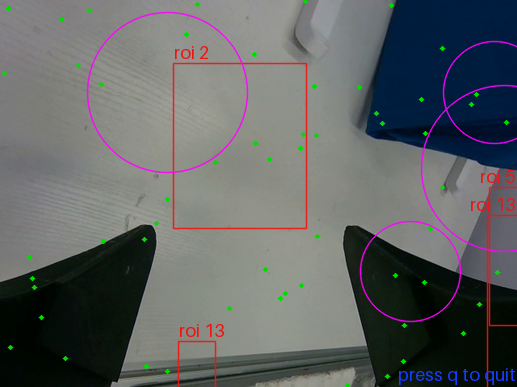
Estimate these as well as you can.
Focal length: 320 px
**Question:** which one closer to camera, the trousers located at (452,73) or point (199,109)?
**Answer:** Closer: point (199,109)

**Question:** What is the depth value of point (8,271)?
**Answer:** The camera is 20.8cm from point (8,271).

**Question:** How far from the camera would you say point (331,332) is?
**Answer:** That's 49.0cm.

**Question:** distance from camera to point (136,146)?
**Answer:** Somewhere near 23.7cm.

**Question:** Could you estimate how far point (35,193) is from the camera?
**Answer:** Close to 20.5cm.

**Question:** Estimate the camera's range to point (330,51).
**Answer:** Roughly 33.4cm.

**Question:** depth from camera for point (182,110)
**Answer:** It's about 25.1cm away.

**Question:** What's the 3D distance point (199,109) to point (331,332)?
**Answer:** About 39.9cm, straight-line.

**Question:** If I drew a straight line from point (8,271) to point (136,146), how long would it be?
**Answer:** Best guess: 11.8cm.

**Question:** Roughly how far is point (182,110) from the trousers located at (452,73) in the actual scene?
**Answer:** approx 26.7cm

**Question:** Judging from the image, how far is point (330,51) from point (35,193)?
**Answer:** Best guess: 29.9cm.

